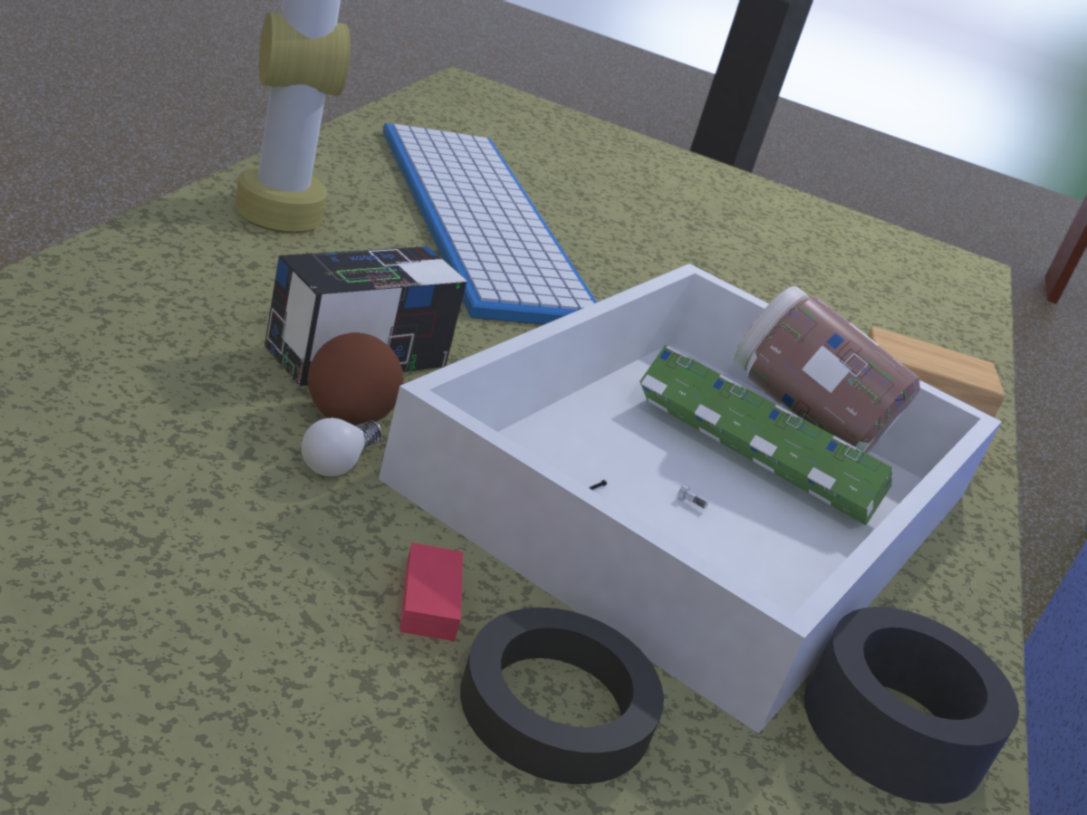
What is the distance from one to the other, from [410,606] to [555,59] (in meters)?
4.332

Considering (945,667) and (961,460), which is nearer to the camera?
(945,667)

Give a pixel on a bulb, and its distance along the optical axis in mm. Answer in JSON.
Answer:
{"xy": [337, 445], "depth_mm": 796}

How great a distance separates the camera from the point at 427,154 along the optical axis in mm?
1340

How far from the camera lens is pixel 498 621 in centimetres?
70.0

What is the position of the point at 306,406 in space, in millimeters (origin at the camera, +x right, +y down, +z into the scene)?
(-171, -1, 884)

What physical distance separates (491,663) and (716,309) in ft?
1.668

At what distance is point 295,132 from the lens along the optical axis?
3.559 feet

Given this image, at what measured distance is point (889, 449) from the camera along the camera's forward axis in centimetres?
103.2

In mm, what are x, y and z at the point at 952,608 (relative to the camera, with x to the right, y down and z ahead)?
(292, 143, 875)

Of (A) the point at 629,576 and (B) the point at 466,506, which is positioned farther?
(B) the point at 466,506

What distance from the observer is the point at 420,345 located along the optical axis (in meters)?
0.954

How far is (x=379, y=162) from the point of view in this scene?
1330 millimetres

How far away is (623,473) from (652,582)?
19.5 cm

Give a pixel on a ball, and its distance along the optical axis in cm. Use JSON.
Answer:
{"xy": [355, 378], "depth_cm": 83.4}

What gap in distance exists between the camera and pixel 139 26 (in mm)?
3824

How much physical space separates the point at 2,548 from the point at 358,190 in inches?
25.60

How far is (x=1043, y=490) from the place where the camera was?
106.23 inches

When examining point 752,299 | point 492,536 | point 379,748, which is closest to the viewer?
point 379,748
